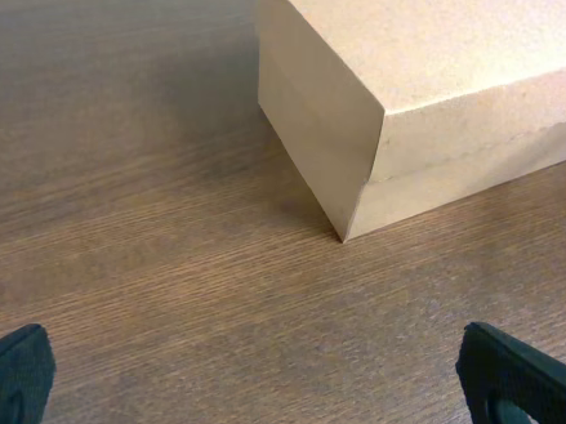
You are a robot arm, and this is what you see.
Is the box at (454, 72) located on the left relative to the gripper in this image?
No
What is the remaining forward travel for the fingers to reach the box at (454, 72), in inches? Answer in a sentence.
The gripper's remaining advance to be level with the box at (454, 72) is 4.4 in.
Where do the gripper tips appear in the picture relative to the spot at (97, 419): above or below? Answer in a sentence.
In the picture, the gripper tips are above the spot at (97, 419).
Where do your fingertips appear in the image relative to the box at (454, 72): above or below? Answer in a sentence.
In the image, the fingertips are below the box at (454, 72).
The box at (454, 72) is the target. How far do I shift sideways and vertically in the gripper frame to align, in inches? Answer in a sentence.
The in-plane displacement from the gripper axis to the box at (454, 72) amounts to 3.3 in right and 1.6 in up.
